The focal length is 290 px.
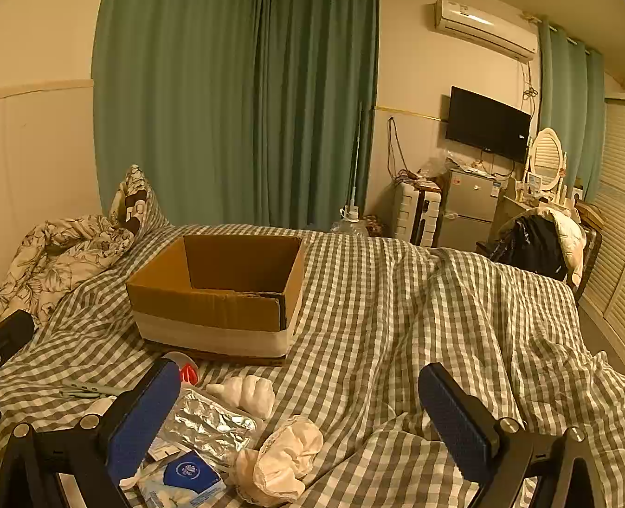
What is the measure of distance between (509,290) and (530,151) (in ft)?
6.71

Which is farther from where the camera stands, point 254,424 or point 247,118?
point 247,118

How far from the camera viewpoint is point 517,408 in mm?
268

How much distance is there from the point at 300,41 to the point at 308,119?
698 millimetres

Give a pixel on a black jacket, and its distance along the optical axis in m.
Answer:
(528, 242), 1.052 m

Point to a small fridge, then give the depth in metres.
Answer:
[468, 209], 1.716 metres

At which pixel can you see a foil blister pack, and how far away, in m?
(207, 424), 0.231 m

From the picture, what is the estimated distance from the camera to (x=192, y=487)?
0.16 metres

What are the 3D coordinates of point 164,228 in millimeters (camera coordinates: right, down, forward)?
(-427, -80, 749)

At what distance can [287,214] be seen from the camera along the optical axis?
2.43 m

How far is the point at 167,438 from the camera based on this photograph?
213 millimetres

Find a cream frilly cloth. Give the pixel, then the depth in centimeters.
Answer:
(282, 460), 19.7 centimeters

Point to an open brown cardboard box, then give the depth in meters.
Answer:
(217, 302), 0.303 meters

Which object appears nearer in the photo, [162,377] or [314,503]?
[162,377]

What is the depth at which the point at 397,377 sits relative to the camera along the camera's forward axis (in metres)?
0.33

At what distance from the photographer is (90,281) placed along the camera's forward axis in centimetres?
44.1

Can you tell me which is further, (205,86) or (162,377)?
(205,86)

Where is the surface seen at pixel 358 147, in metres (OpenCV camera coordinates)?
(0.366, -0.839, 2.120)

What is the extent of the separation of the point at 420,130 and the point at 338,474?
221.9 cm

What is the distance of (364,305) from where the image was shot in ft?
1.58

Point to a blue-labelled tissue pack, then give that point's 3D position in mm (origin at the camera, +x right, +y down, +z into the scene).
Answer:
(184, 478), at (-106, 186, 167)

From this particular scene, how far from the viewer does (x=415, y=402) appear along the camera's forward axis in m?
0.28

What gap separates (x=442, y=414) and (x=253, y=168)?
2.37 meters
